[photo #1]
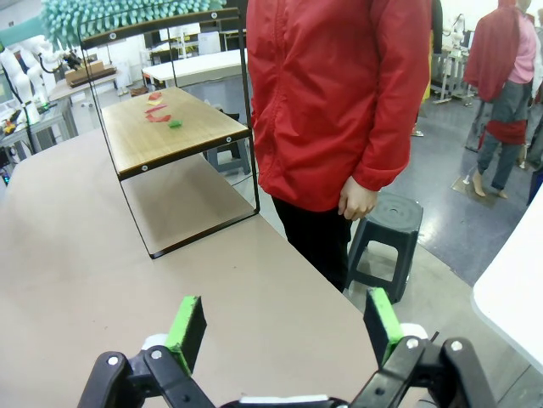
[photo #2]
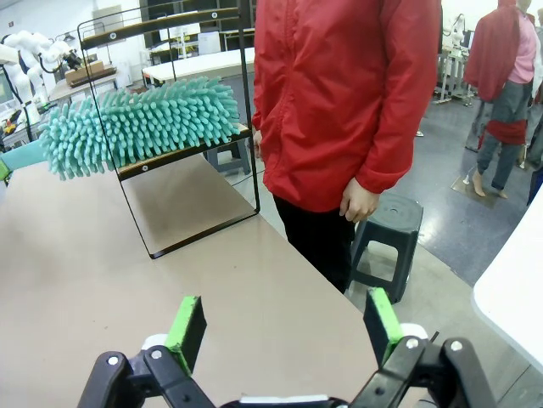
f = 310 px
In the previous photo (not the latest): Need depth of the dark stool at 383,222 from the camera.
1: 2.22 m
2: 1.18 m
2
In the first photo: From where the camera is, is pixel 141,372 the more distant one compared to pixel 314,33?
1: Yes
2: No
2
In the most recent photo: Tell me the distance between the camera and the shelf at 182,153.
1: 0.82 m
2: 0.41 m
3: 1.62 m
2
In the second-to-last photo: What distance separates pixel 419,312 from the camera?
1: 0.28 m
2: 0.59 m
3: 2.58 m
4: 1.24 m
4
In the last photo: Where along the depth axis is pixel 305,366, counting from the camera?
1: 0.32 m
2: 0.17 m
1
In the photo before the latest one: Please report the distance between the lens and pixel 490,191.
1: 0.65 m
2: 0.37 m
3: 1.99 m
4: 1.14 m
3
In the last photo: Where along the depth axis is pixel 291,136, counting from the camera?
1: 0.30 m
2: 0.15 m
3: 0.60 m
3
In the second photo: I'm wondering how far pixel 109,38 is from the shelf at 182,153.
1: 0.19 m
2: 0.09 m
1
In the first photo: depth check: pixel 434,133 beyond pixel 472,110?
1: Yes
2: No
2
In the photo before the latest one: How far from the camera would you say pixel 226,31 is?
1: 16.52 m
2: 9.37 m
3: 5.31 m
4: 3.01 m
3
